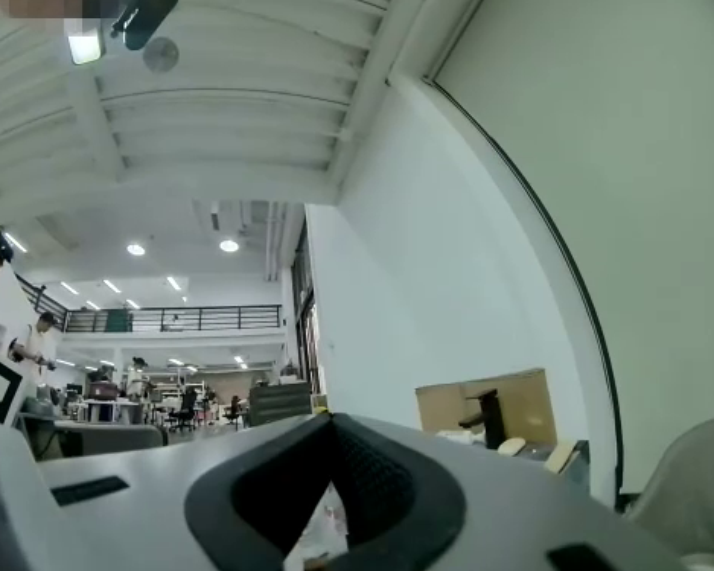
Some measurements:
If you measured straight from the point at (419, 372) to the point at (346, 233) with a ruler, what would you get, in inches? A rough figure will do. About 52in
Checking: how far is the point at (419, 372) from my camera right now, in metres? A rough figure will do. About 1.03m
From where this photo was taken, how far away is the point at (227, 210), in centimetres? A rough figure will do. About 413cm
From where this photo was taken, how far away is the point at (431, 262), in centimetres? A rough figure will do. About 99cm
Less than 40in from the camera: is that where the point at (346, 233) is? Nope
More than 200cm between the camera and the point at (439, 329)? Nope
